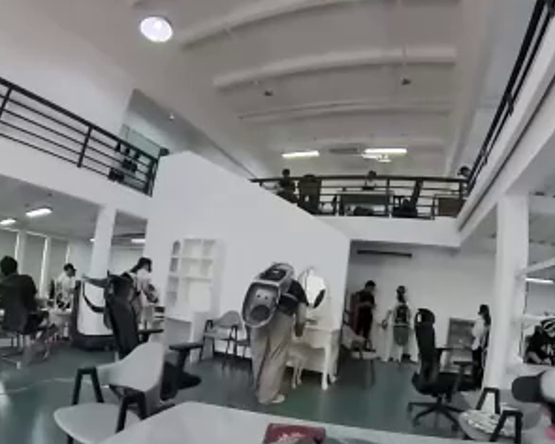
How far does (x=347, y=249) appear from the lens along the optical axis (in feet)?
13.02

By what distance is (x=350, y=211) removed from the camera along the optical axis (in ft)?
19.44

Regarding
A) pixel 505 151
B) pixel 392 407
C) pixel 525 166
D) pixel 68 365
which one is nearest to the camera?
pixel 525 166

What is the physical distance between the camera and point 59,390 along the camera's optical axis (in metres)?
2.28

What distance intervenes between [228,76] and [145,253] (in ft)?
15.74

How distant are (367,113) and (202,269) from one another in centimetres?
585.4

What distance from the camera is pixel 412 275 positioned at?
17.335 feet

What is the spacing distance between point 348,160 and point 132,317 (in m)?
8.64

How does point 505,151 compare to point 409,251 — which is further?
point 409,251

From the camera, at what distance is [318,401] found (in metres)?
2.73

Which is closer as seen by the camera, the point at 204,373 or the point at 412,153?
the point at 204,373

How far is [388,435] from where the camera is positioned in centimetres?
69.0

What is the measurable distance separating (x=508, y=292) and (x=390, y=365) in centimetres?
304.3

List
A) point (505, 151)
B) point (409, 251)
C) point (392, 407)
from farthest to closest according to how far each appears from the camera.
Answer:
point (409, 251)
point (392, 407)
point (505, 151)

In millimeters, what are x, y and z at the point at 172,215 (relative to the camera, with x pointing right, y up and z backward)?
(-1952, 168, -5326)

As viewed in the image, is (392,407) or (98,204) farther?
(98,204)

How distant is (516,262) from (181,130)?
8.28m

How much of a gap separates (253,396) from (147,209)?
4339 millimetres

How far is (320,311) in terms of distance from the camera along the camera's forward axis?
12.450ft

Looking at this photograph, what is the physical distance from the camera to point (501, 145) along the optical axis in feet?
7.48

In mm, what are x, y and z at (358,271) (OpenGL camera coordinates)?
(1673, -996, -5684)

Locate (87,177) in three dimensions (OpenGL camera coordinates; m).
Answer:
(-3.220, 0.884, -4.627)

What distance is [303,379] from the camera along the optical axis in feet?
11.52
